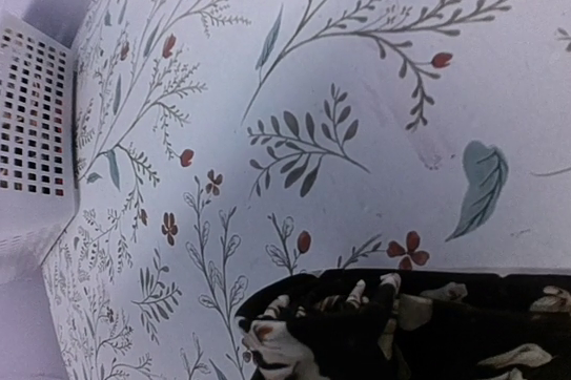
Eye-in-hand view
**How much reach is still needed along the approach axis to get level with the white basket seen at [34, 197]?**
0.135 meters.

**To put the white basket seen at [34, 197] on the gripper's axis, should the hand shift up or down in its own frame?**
Down.

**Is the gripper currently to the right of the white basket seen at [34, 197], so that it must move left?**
Yes.

